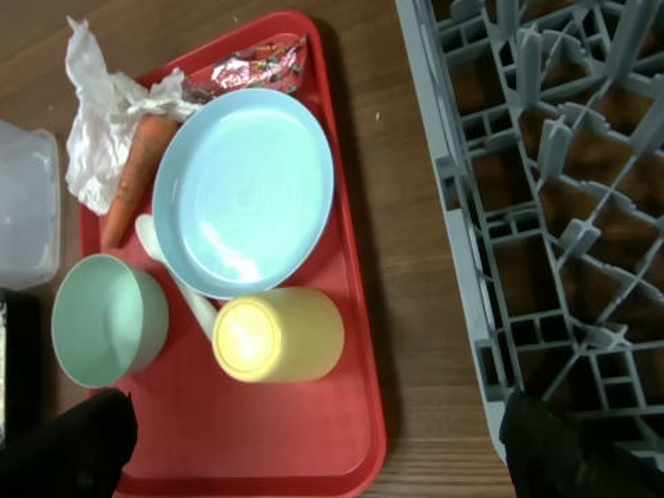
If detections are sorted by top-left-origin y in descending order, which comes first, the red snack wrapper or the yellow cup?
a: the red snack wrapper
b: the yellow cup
b
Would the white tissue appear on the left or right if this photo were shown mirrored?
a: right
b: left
a
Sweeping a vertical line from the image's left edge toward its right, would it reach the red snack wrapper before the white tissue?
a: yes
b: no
b
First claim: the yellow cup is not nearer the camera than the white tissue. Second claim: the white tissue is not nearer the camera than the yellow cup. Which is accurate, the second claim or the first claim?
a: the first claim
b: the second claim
b
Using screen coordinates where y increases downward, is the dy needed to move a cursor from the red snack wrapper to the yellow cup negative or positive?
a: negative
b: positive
b
